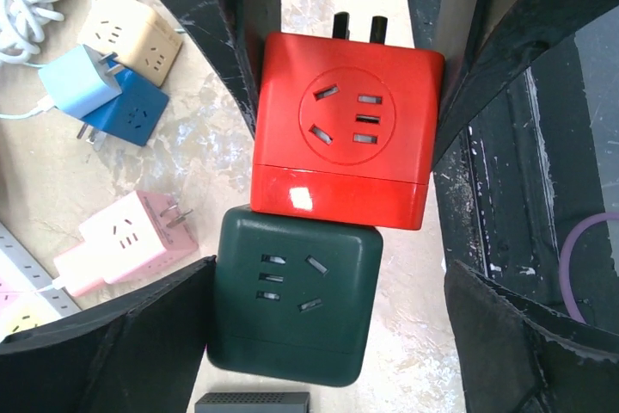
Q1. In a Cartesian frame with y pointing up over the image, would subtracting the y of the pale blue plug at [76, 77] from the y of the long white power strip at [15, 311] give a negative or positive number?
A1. negative

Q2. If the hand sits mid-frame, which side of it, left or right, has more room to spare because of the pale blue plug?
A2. right

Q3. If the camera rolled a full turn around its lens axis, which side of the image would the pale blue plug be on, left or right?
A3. left

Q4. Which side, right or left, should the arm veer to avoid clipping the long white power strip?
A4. right

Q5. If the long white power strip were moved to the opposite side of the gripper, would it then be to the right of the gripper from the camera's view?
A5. yes

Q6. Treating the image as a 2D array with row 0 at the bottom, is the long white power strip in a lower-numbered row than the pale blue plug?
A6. yes

